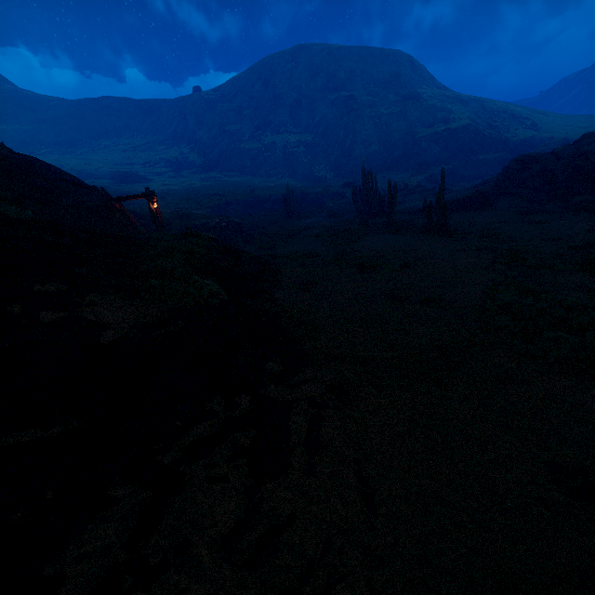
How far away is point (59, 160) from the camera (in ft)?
241

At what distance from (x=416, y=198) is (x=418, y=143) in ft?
84.1

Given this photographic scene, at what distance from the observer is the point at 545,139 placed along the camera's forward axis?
54.3m

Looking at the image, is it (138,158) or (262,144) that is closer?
(262,144)

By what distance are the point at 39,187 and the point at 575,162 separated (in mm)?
33108

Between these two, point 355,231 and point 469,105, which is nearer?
point 355,231

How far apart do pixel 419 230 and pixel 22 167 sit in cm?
2192

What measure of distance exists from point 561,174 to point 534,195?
2.04 m

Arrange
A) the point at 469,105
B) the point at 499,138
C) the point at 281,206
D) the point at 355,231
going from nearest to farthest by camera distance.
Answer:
the point at 355,231 → the point at 281,206 → the point at 499,138 → the point at 469,105

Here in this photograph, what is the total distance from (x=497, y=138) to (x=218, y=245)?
62378mm

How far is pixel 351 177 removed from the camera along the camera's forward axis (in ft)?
187

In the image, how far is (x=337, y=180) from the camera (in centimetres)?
5700

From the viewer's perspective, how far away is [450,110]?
63625 mm

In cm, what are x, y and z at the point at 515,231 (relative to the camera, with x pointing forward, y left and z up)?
(1683, -1233, 371)

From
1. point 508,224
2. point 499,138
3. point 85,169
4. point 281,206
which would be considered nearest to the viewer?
point 508,224

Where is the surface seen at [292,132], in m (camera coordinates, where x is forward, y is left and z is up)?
(76.06, 1.31, 42.19)

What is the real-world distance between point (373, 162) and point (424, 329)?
57.7 meters

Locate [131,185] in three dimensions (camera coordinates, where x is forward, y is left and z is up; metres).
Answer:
(56.31, 31.41, 21.21)

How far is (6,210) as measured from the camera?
24.7 ft

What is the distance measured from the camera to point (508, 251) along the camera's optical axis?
13.1 m

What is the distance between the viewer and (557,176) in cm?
2239

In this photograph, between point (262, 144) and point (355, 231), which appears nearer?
point (355, 231)

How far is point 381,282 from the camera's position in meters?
12.5
